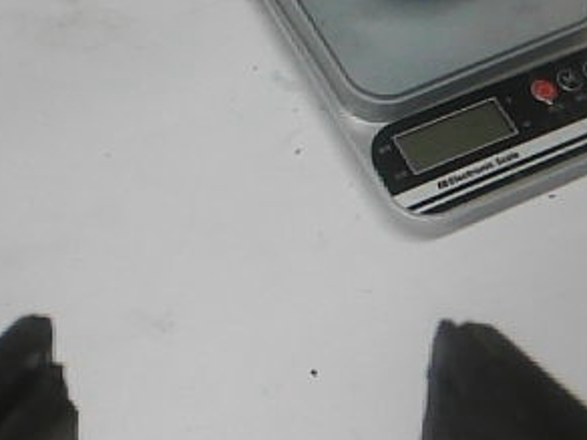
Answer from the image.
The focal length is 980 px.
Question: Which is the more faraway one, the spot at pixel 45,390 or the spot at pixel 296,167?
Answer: The spot at pixel 296,167.

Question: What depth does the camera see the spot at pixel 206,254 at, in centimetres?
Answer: 42.8 cm.

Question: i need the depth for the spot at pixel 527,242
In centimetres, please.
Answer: 44.2 cm.

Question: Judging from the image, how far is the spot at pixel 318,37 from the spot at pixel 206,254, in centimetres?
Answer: 11.0 cm.

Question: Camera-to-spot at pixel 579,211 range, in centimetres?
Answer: 45.2 cm.

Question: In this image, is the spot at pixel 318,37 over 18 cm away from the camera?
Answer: Yes.

